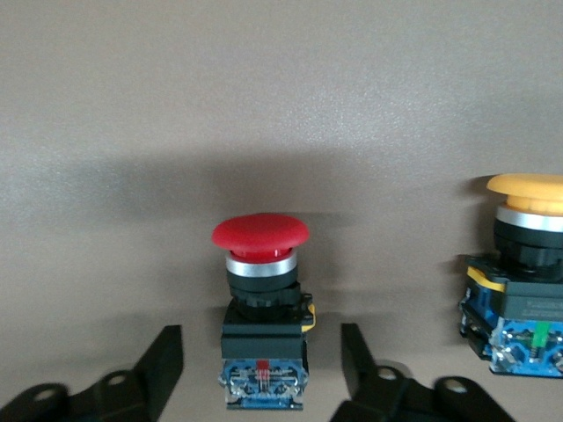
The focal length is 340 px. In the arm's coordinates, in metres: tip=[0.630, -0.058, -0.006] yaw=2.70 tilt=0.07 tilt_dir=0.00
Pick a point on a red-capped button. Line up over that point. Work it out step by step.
Red-capped button: pixel (259, 237)
Going straight down, the gripper lands at: (261, 336)
Error right in the image: about 0.004 m
Error up in the image: about 0.055 m
Image right, in the arm's axes = (cos(yaw), sin(yaw)) = (cos(2.70), sin(2.70)) = (-0.904, 0.427)
Image up, in the arm's axes = (-sin(yaw), cos(yaw)) = (-0.427, -0.904)
Move = error right * image right + error up * image up = 0.004 * (-0.904, 0.427) + 0.055 * (-0.427, -0.904) = (-0.027, -0.048) m
New position = tip + move = (0.630, -0.058) + (-0.027, -0.048) = (0.603, -0.106) m
Length of the move = sqrt((-0.027)^2 + (-0.048)^2) = 0.055 m
Already lined up (within 0.02 m)? 0.055 >= 0.02, so no
